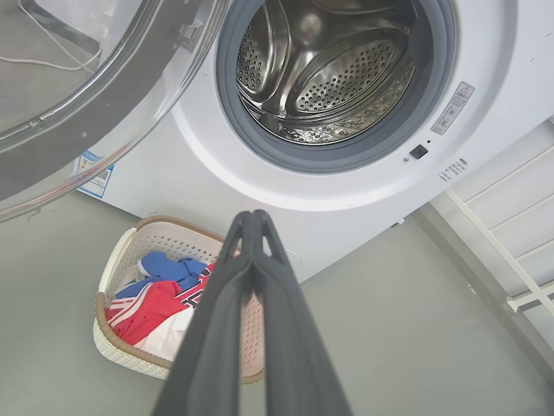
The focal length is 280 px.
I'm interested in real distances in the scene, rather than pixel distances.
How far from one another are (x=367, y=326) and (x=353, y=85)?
72.3 cm

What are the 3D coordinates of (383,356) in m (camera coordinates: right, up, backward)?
(0.314, -0.440, -0.858)

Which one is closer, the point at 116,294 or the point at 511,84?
the point at 511,84

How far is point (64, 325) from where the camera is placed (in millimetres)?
441

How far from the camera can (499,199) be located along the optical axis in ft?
5.502

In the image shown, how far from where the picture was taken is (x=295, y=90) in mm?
805

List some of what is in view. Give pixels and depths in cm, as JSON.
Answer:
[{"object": "white drying rack", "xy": [532, 277], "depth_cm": 163.7}]

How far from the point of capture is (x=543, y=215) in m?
1.560

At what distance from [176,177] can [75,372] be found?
0.352 meters

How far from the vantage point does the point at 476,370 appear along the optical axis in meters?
1.122

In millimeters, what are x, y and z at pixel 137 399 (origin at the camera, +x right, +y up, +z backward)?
(-226, -310, -447)

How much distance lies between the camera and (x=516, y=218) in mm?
1627

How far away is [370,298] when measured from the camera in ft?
3.247

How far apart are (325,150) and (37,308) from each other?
0.556m

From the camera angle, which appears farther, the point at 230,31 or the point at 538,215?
the point at 538,215

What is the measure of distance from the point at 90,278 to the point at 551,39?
31.31 inches

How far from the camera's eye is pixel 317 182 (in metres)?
0.547

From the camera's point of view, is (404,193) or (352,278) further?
(352,278)
